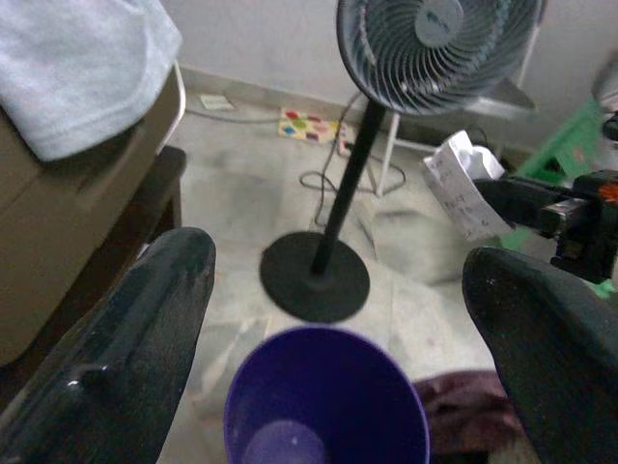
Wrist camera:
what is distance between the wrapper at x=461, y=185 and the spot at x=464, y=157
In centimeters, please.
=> About 2.3 centimeters apart.
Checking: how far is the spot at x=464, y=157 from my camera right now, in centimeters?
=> Its depth is about 30.9 centimeters.
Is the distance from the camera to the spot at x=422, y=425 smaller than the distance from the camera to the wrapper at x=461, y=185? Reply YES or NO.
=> NO.
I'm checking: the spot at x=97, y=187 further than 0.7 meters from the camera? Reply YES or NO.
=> NO.
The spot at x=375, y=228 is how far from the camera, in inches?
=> 48.2 inches, roughly.
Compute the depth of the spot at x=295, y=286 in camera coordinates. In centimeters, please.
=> The depth is 98.1 centimeters.
